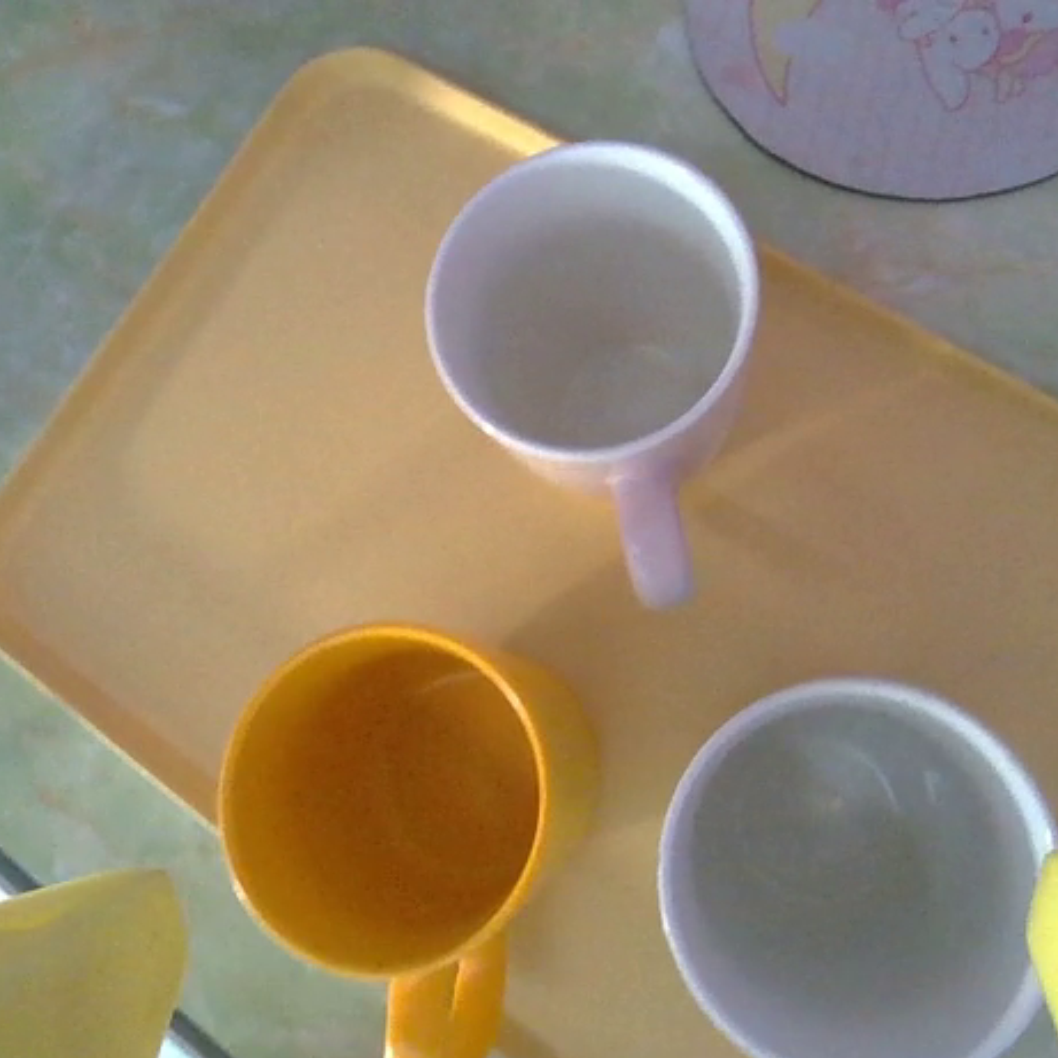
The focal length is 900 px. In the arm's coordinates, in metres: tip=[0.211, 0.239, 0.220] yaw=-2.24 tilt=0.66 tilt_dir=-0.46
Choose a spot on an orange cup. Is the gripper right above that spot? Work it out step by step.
Orange cup: at (389, 792)
Where the gripper would land: (682, 817)
Gap right in the image ≈ -0.104 m
Gap up in the image ≈ 0.002 m
Image right, in the arm's axes = (cos(yaw), sin(yaw)) = (cos(-2.24), sin(-2.24)) = (-0.620, -0.784)
Image up, in the arm's axes = (-sin(yaw), cos(yaw)) = (0.784, -0.620)
Move = gap right · image right + gap up · image up = -0.104 · (-0.620, -0.784) + 0.002 · (0.784, -0.620) = (0.066, 0.080) m
Target = tip + move = (0.211, 0.239) + (0.066, 0.080) = (0.277, 0.319) m
Distance to move = √(0.066² + 0.080²) = 0.104 m
Lined up (within 0.02 m)? 0.104 ≥ 0.02, so no
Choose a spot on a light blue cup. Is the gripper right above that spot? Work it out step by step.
Light blue cup: at (854, 884)
Where the gripper would land: (682, 817)
Gap right in the image ≈ 0.043 m
Gap up in the image ≈ -0.029 m
Image right, in the arm's axes = (cos(yaw), sin(yaw)) = (cos(-2.24), sin(-2.24)) = (-0.620, -0.784)
Image up, in the arm's axes = (-sin(yaw), cos(yaw)) = (0.784, -0.620)
Move = gap right · image right + gap up · image up = 0.043 · (-0.620, -0.784) + (-0.029) · (0.784, -0.620) = (-0.049, -0.016) m
Target = tip + move = (0.211, 0.239) + (-0.049, -0.016) = (0.162, 0.223) m
Distance to move = √((-0.049)² + (-0.016)²) = 0.052 m
Lined up (within 0.02 m)? 0.052 ≥ 0.02, so no
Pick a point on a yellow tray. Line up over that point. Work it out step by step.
Yellow tray: at (239, 437)
Where the gripper would land: (682, 817)
Gap right in the image ≈ -0.168 m
Gap up in the image ≈ 0.132 m
Image right, in the arm's axes = (cos(yaw), sin(yaw)) = (cos(-2.24), sin(-2.24)) = (-0.620, -0.784)
Image up, in the arm's axes = (-sin(yaw), cos(yaw)) = (0.784, -0.620)
Move = gap right · image right + gap up · image up = -0.168 · (-0.620, -0.784) + 0.132 · (0.784, -0.620) = (0.208, 0.050) m
Target = tip + move = (0.211, 0.239) + (0.208, 0.050) = (0.419, 0.289) m
Distance to move = √(0.208² + 0.050²) = 0.214 m
Already lined up (within 0.02 m)? 0.214 ≥ 0.02, so no
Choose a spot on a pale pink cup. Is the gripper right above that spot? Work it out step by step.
Pale pink cup: at (590, 310)
Where the gripper would land: (682, 817)
Gap right in the image ≈ -0.028 m
Gap up in the image ≈ 0.151 m
Image right, in the arm's axes = (cos(yaw), sin(yaw)) = (cos(-2.24), sin(-2.24)) = (-0.620, -0.784)
Image up, in the arm's axes = (-sin(yaw), cos(yaw)) = (0.784, -0.620)
Move = gap right · image right + gap up · image up = -0.028 · (-0.620, -0.784) + 0.151 · (0.784, -0.620) = (0.136, -0.072) m
Target = tip + move = (0.211, 0.239) + (0.136, -0.072) = (0.347, 0.167) m
Distance to move = √(0.136² + (-0.072)²) = 0.154 m
Lined up (within 0.02 m)? 0.154 ≥ 0.02, so no
